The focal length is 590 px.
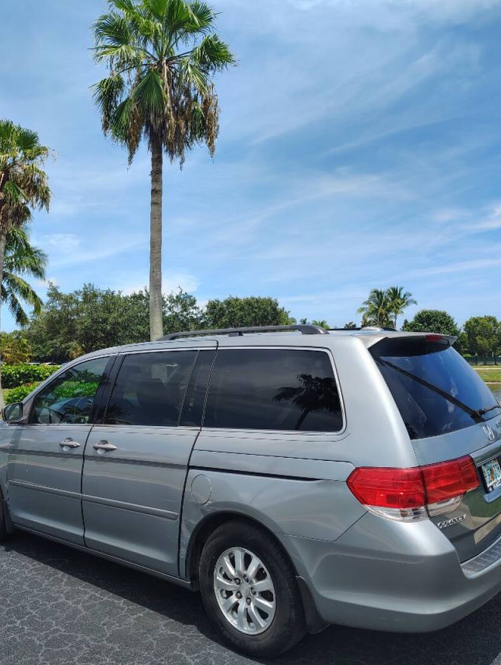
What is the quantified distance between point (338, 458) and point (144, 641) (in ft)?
5.55

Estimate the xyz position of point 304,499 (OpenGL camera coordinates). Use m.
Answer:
(0.27, -0.84, -3.00)

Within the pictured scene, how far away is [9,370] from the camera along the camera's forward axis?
3097cm

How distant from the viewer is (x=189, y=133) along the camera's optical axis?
15.9m

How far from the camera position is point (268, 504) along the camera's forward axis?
3117 mm

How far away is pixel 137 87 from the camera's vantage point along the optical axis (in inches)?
592

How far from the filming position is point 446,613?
9.14ft

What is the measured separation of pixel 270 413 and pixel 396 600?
3.69 ft

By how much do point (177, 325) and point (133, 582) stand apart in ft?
155

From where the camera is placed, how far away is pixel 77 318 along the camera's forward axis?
51500 mm

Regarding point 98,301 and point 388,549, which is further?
point 98,301

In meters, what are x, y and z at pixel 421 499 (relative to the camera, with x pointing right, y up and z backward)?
(0.80, -0.78, -2.79)

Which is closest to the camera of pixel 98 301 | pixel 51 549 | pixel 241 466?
pixel 241 466

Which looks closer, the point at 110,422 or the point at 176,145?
the point at 110,422

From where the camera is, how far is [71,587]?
4.35m

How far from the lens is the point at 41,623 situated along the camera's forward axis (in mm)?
3776

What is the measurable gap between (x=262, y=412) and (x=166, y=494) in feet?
2.73

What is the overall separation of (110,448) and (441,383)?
221cm

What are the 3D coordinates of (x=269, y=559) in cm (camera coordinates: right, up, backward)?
(10, -119, -312)

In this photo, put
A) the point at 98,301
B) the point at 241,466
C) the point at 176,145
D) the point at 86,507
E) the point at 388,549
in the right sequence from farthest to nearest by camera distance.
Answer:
the point at 98,301 > the point at 176,145 > the point at 86,507 > the point at 241,466 > the point at 388,549

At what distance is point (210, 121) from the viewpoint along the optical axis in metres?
15.9

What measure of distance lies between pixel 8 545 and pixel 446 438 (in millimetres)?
4132

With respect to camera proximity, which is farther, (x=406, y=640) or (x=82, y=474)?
(x=82, y=474)
